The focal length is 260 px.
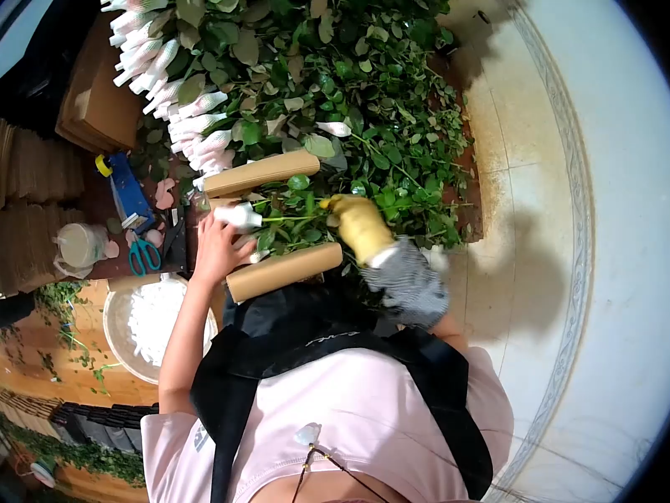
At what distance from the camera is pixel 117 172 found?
42.8cm

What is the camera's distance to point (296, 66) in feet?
1.277

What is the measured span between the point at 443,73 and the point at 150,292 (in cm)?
173.0

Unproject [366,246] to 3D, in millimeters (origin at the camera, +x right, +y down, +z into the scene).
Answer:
(50, -8, 414)

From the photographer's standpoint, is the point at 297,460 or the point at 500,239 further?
the point at 500,239

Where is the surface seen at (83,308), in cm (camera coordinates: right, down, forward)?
(-152.8, 36.5, 97.3)

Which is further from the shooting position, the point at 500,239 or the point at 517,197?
the point at 500,239

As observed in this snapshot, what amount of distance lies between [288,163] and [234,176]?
0.100 m

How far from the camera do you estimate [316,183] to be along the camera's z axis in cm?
55.2

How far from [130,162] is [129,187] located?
69 millimetres

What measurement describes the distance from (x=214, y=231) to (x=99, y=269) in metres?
0.368

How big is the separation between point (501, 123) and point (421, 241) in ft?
2.166

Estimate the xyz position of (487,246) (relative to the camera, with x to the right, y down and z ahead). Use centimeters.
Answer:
(65.1, -1.9, 95.6)

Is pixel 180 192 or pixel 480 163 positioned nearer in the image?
pixel 180 192

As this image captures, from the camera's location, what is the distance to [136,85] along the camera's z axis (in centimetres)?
25.4

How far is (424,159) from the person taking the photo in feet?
2.169

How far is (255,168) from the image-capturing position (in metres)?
0.427

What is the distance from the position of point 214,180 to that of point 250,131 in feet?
0.350

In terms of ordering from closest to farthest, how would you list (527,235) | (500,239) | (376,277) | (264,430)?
(264,430), (376,277), (527,235), (500,239)

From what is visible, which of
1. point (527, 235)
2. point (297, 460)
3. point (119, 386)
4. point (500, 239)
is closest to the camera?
point (297, 460)

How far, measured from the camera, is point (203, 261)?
0.416 meters

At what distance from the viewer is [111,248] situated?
1.462 feet

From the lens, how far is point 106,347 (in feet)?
3.487
